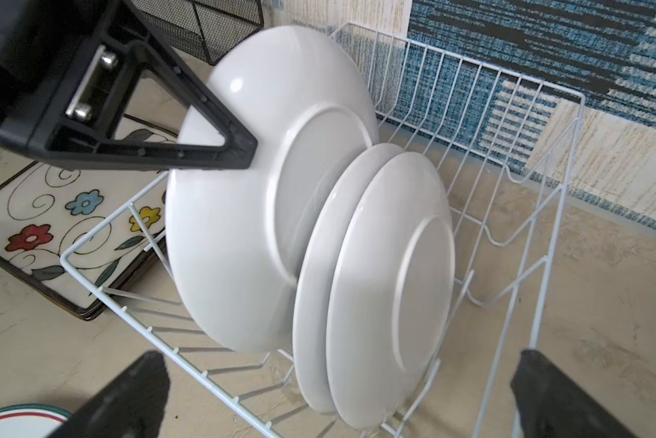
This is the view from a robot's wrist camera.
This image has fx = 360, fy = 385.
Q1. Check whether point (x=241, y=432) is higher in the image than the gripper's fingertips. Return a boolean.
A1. False

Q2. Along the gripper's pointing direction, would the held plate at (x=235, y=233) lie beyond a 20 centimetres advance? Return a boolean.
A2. False

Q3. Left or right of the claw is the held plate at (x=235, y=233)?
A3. left

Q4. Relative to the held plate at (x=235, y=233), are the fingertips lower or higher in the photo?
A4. Lower

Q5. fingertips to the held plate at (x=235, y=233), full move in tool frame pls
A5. Left by 5.8 centimetres, then down by 2.4 centimetres, then forward by 9.5 centimetres

